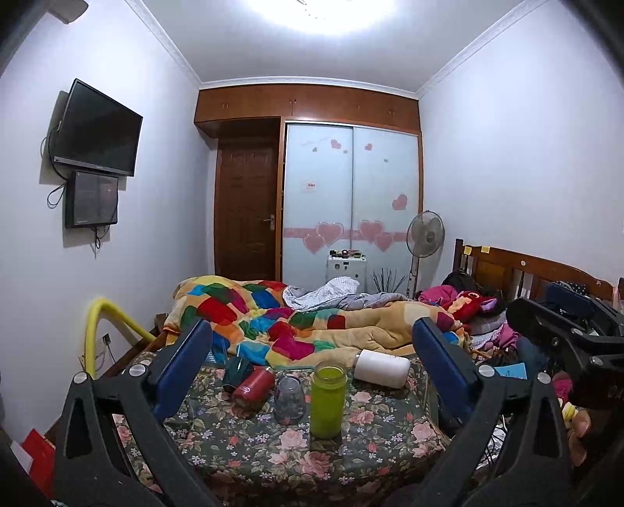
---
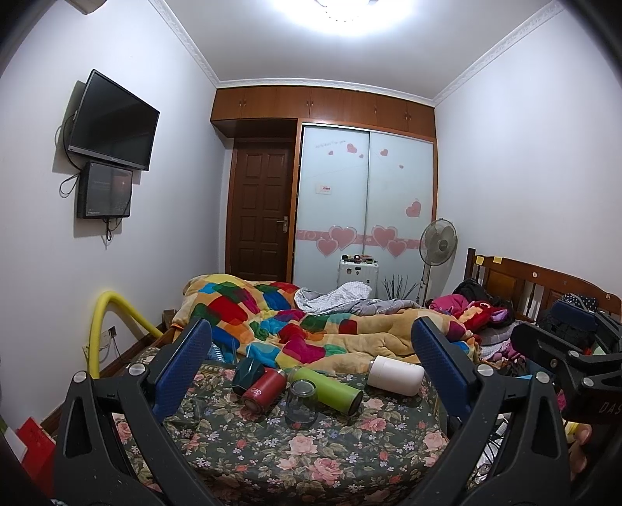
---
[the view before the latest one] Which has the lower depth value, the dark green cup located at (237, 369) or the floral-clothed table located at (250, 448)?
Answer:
The floral-clothed table
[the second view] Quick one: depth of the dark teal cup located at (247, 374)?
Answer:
Roughly 1.6 feet
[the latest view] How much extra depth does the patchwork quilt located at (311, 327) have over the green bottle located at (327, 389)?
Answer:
Roughly 1.9 feet
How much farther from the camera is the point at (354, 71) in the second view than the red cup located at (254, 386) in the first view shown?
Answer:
4.6 feet
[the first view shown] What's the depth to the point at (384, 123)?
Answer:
Roughly 7.5 feet
